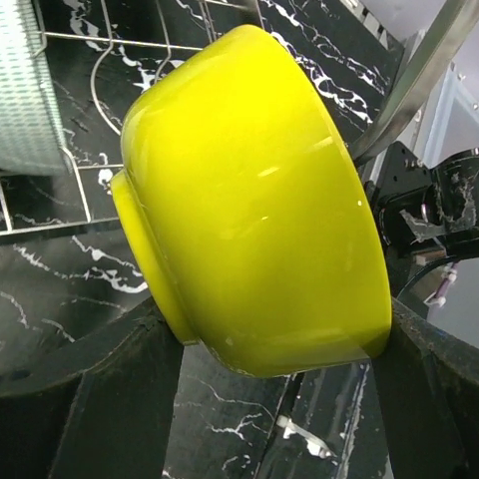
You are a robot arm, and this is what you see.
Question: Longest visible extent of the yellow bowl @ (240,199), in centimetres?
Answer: around 8.6 centimetres

